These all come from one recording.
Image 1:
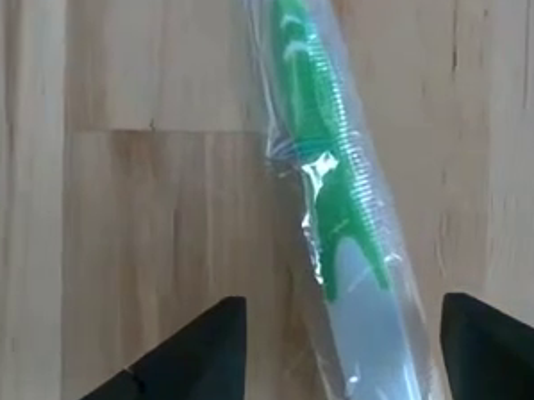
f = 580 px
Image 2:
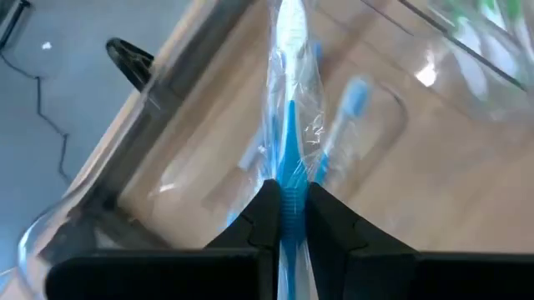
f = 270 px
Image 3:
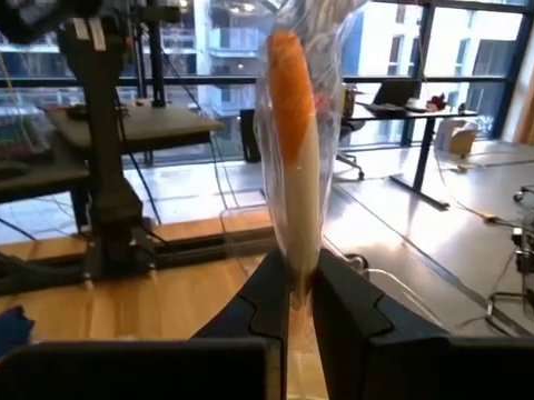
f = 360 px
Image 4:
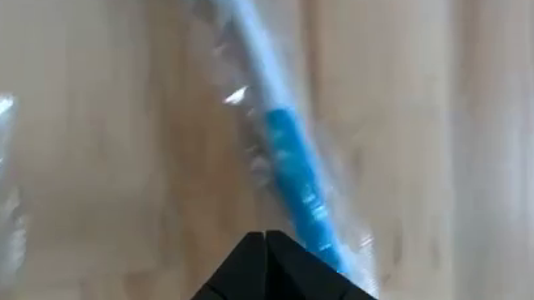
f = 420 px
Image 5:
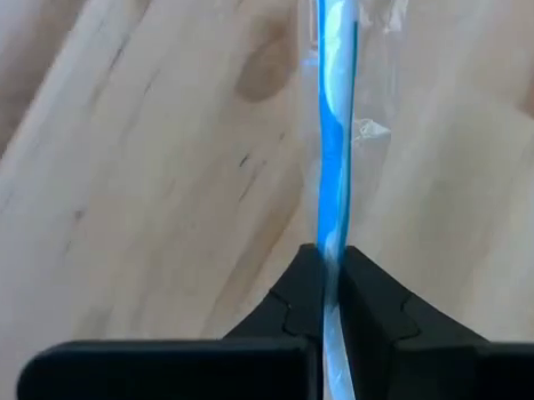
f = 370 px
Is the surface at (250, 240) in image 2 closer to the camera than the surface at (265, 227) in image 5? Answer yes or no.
yes
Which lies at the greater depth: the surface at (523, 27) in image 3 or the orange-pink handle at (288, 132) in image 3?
the surface at (523, 27) in image 3
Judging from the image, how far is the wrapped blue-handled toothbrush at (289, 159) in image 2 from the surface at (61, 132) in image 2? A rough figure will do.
148 cm
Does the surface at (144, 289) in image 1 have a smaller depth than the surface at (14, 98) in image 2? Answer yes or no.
yes
